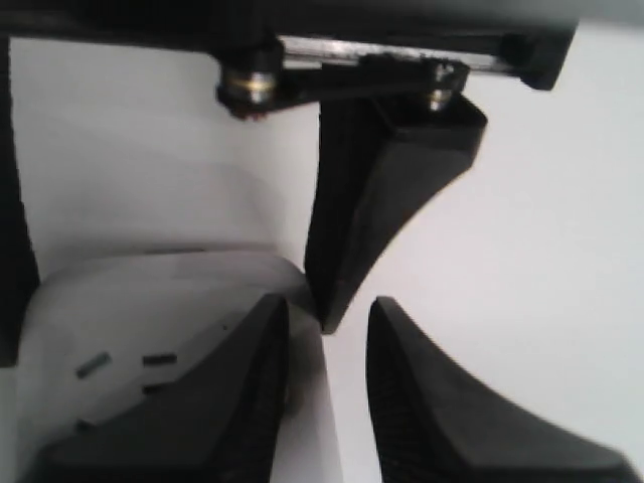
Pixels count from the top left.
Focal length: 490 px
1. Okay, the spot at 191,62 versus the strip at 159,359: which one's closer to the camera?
The strip at 159,359 is nearer.
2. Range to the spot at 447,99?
Somewhere near 83 mm.
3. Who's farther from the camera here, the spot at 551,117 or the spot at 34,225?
It would be the spot at 551,117.
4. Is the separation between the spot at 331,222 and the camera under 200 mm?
yes
